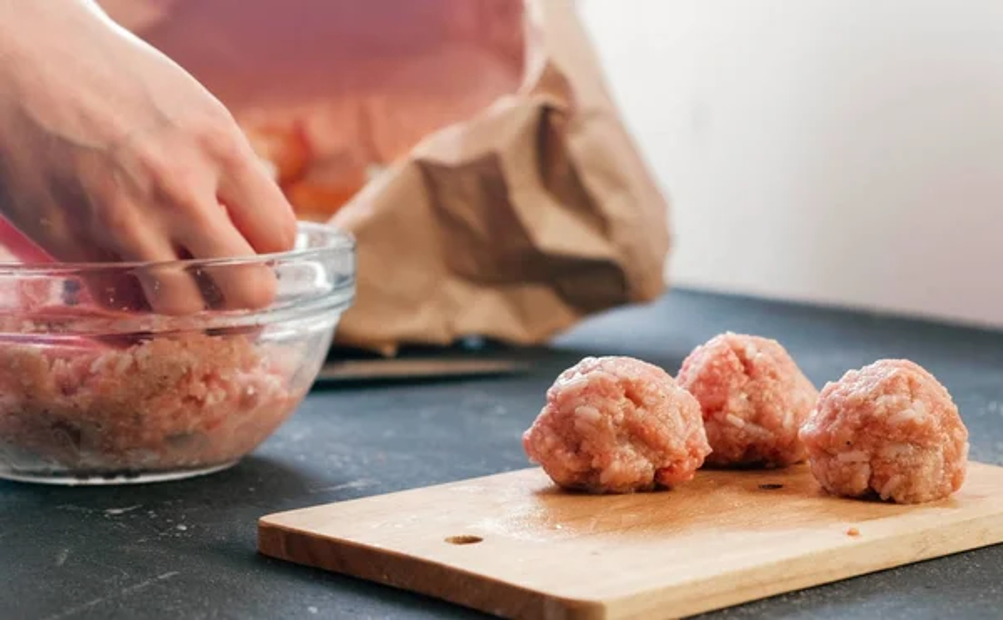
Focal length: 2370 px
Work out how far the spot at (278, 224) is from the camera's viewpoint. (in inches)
approx. 30.6in
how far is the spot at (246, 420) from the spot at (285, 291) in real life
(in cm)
approx. 4.6cm
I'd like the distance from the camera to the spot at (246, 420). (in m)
approx. 0.803m
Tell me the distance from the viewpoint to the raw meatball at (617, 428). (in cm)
approx. 73.4cm
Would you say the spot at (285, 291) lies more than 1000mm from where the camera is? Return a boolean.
false
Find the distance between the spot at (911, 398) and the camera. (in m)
approx. 0.727m
